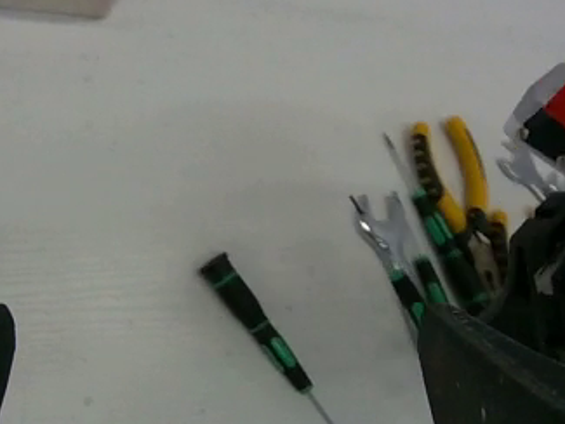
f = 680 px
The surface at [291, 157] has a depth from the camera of 44.8 cm.
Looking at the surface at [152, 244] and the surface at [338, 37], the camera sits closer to the surface at [152, 244].
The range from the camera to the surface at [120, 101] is 40.2 cm.
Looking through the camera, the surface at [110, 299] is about 36.9 cm away.
